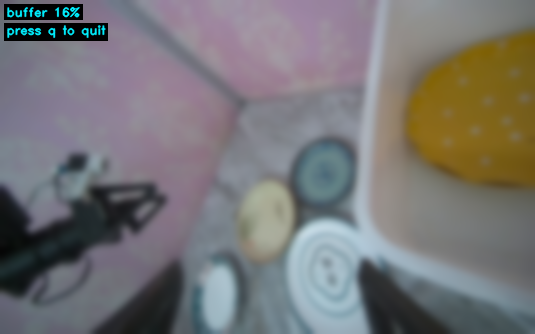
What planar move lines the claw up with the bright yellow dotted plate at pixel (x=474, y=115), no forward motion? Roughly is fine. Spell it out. Twenty-eight centimetres right, then three centimetres up
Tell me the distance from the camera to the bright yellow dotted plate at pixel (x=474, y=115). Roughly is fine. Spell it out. Twenty-five centimetres
